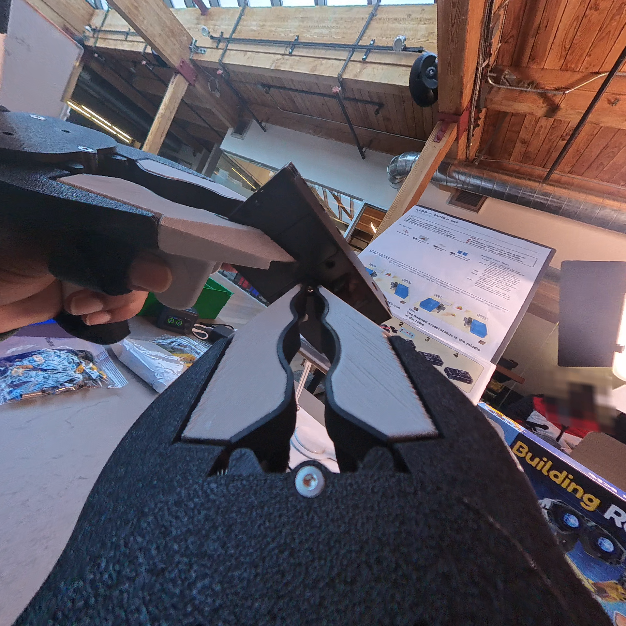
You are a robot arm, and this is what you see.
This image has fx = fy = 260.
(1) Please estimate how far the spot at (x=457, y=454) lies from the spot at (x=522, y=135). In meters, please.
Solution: 4.263
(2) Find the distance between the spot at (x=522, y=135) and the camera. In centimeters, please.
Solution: 297.9
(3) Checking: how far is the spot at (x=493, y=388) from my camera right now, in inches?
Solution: 110.0
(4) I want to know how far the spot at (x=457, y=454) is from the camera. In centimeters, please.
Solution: 6.0
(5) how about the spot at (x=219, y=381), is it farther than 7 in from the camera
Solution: no
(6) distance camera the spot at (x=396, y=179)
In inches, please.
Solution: 140.4
